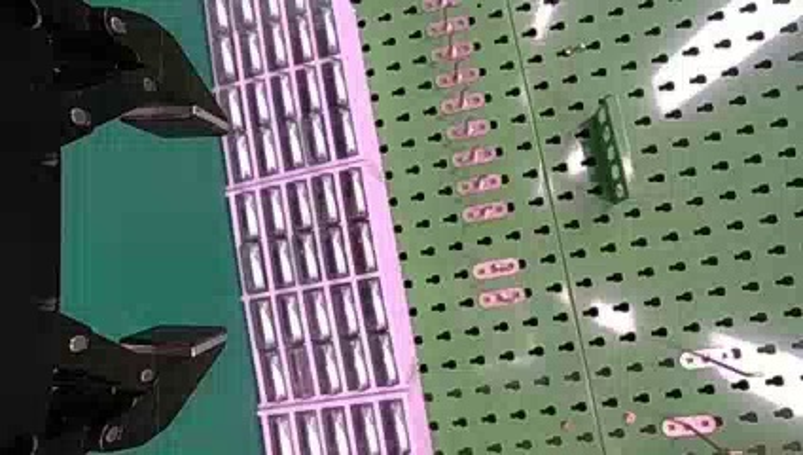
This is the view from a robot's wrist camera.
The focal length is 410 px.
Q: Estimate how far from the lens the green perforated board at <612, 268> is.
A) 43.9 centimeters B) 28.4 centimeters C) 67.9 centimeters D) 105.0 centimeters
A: C
